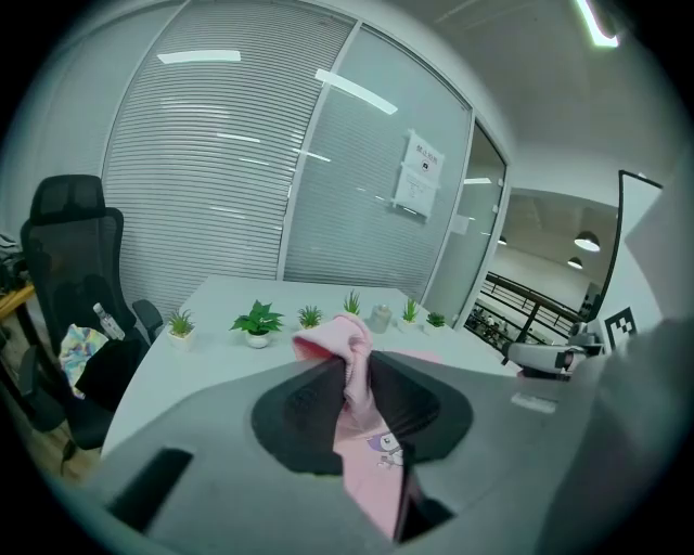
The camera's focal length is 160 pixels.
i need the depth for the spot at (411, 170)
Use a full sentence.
The spot at (411, 170) has a depth from the camera of 83.9 centimetres.
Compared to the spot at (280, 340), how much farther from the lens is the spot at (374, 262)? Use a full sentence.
Relative to the spot at (280, 340), the spot at (374, 262) is further back by 60.0 centimetres.
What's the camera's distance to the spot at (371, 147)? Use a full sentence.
Measured from the camera, the spot at (371, 147) is 72.4 centimetres away.
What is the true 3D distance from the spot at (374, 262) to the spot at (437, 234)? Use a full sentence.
Going straight from the spot at (374, 262) to the spot at (437, 234) covers 56.3 centimetres.
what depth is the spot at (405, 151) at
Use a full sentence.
Measured from the camera, the spot at (405, 151) is 79.3 centimetres away.
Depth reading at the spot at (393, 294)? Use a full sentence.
In this image, the depth of the spot at (393, 294) is roughly 90.6 centimetres.
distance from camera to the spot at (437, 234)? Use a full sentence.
The camera is separated from the spot at (437, 234) by 111.9 centimetres.
